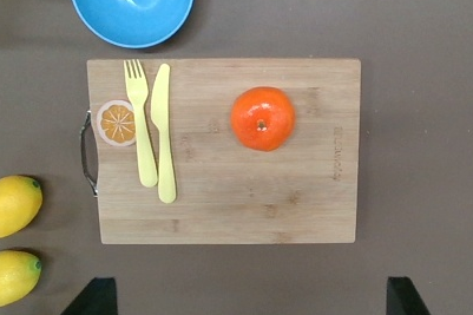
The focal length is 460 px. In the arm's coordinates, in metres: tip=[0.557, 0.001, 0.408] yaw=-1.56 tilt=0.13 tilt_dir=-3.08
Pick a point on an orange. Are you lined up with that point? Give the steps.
Orange: pixel (263, 110)
Spot straight below the gripper: (270, 105)
Error right in the image: about -0.008 m
Error up in the image: about -0.005 m
Image right, in the arm's axes = (cos(yaw), sin(yaw)) = (cos(-1.56), sin(-1.56)) = (0.011, -1.000)
Image up, in the arm's axes = (-sin(yaw), cos(yaw)) = (1.000, 0.011)
Move = error right * image right + error up * image up = -0.008 * (0.011, -1.000) + (-0.005) * (1.000, 0.011) = (-0.005, 0.008) m
Target = tip + move = (0.557, 0.001) + (-0.005, 0.008) = (0.552, 0.009) m
Distance to move = sqrt((-0.005)^2 + 0.008^2) = 0.009 m
Lined up (within 0.02 m)? 0.009 < 0.02, so yes
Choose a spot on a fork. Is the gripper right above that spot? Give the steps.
Fork: pixel (138, 91)
Spot straight below the gripper: (270, 105)
Error right in the image: about -0.158 m
Error up in the image: about 0.011 m
Image right, in the arm's axes = (cos(yaw), sin(yaw)) = (cos(-1.56), sin(-1.56)) = (0.011, -1.000)
Image up, in the arm's axes = (-sin(yaw), cos(yaw)) = (1.000, 0.011)
Move = error right * image right + error up * image up = -0.158 * (0.011, -1.000) + 0.011 * (1.000, 0.011) = (0.009, 0.158) m
Target = tip + move = (0.557, 0.001) + (0.009, 0.158) = (0.566, 0.159) m
Distance to move = sqrt(0.009^2 + 0.158^2) = 0.158 m
Lined up (within 0.02 m)? 0.158 >= 0.02, so no
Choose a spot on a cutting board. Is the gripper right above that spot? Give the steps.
Cutting board: pixel (287, 195)
Spot straight below the gripper: (270, 105)
Error right in the image: about 0.017 m
Error up in the image: about -0.125 m
Image right, in the arm's axes = (cos(yaw), sin(yaw)) = (cos(-1.56), sin(-1.56)) = (0.011, -1.000)
Image up, in the arm's axes = (-sin(yaw), cos(yaw)) = (1.000, 0.011)
Move = error right * image right + error up * image up = 0.017 * (0.011, -1.000) + (-0.125) * (1.000, 0.011) = (-0.125, -0.018) m
Target = tip + move = (0.557, 0.001) + (-0.125, -0.018) = (0.432, -0.017) m
Distance to move = sqrt((-0.125)^2 + (-0.018)^2) = 0.126 m
Lined up (within 0.02 m)? 0.126 >= 0.02, so no
